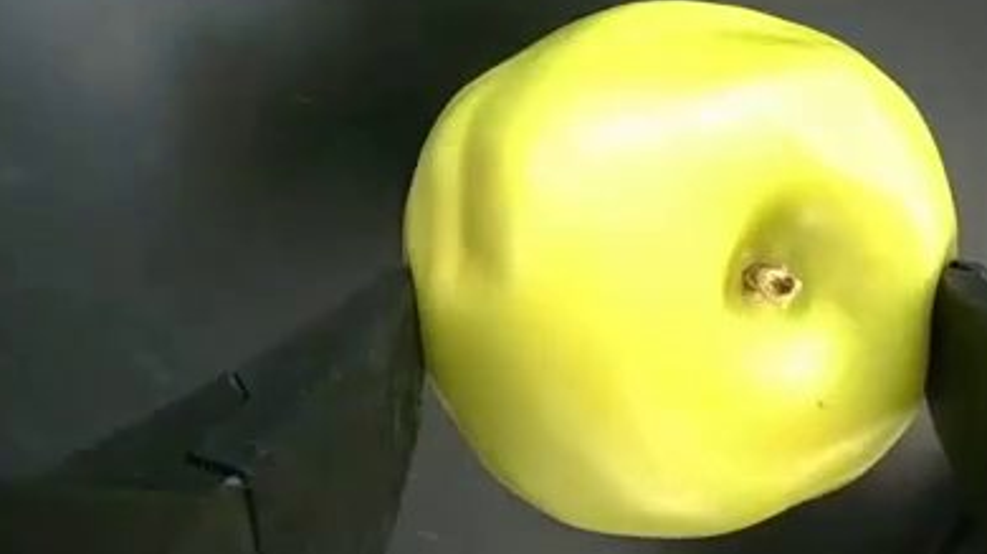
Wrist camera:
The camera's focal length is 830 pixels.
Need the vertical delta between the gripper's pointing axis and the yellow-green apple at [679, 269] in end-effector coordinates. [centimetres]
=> 1.3 cm up
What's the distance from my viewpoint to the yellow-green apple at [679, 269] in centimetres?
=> 9.3 cm
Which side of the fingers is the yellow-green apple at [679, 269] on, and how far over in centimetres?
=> 0.3 cm left
